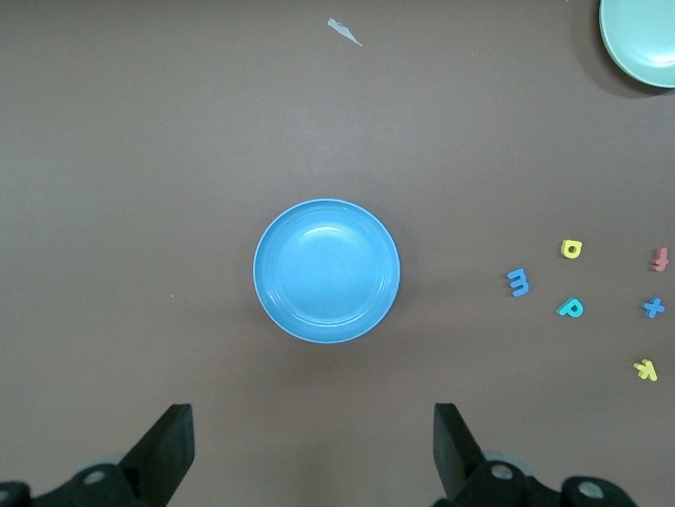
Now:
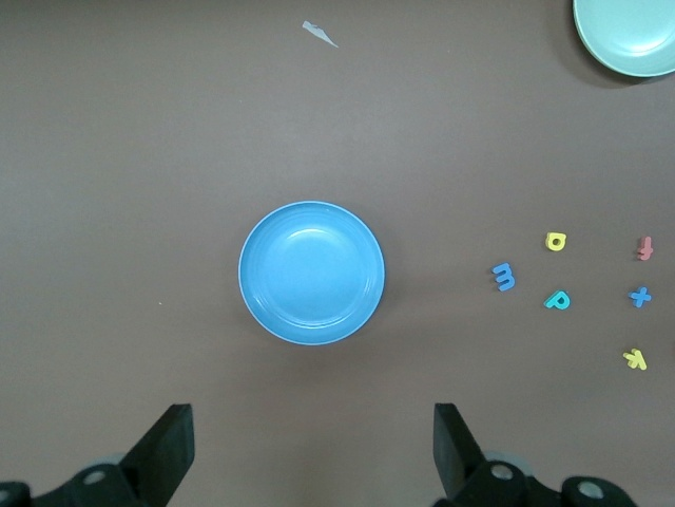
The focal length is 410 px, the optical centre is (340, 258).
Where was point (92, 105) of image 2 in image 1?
[113, 94]
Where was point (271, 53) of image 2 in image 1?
[295, 49]
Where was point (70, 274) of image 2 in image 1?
[83, 262]
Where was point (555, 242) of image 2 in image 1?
[570, 249]
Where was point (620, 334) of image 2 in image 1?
[632, 344]
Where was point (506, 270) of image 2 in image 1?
[521, 276]
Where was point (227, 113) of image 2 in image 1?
[248, 107]
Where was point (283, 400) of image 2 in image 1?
[291, 398]
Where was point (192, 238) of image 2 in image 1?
[208, 231]
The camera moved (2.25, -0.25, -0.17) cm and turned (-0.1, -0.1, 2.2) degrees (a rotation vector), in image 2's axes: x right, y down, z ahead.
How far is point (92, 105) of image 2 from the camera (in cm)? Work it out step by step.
Same point in image 1: (113, 94)
Lens distortion: small
Corrected for the turn = (113, 94) rotated by (0.1, 0.1, -2.2) degrees = (108, 102)
Parallax in x = 108 - 92 = 16 px
Pixels from centre = 108 - 340 = -232 px
Depth = (focal length * move right - pixels from centre * move ahead) / parallax = (410 * 2.25 - (-232) * (-0.17)) / 16 = (922.5 - 39.44) / 16 = 883.06 / 16 = 55.2 cm
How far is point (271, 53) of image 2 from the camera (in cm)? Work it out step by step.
Same point in image 1: (295, 49)
Lens distortion: small
Corrected for the turn = (295, 49) rotated by (0.1, 0.1, -2.2) degrees = (288, 50)
Parallax in x = 288 - 271 = 17 px
Pixels from centre = 288 - 340 = -52 px
Depth = (focal length * move right - pixels from centre * move ahead) / parallax = (410 * 2.25 - (-52) * (-0.17)) / 17 = (922.5 - 8.84) / 17 = 913.66 / 17 = 53.7 cm
